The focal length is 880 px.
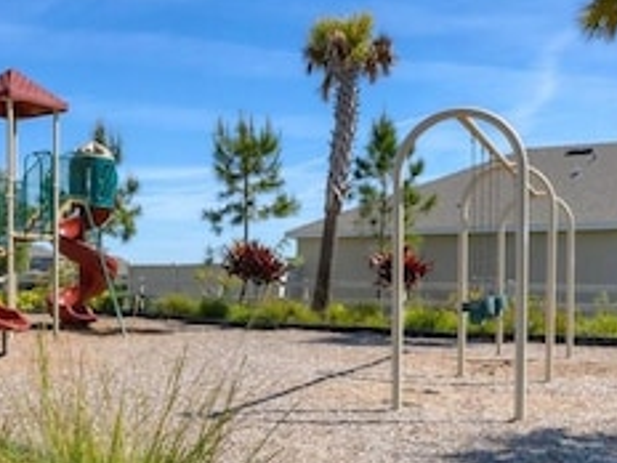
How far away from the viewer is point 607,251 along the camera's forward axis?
74.2 ft

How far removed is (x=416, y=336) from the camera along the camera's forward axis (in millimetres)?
14402

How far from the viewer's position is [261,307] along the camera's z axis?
1724 centimetres

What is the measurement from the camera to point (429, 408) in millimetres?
7406

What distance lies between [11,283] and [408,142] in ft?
20.8

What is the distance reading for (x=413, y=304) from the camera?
1705cm

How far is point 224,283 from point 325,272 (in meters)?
3.05

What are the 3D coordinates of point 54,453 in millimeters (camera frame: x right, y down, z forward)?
(-750, 655, 2496)

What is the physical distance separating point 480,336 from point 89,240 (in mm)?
6727

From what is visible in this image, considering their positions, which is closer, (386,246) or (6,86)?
(6,86)

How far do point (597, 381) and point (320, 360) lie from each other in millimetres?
3198

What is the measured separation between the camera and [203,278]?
22.2 m

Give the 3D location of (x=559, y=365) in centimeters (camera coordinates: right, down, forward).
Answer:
(295, 162, 1070)

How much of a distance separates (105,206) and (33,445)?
11.3 metres

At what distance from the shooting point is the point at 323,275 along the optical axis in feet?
63.8

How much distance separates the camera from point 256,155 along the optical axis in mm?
23594

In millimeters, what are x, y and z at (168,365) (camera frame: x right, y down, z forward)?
(-1544, 1483, 9485)

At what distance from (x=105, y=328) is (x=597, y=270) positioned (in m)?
13.3

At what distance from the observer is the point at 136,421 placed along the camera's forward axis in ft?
9.63
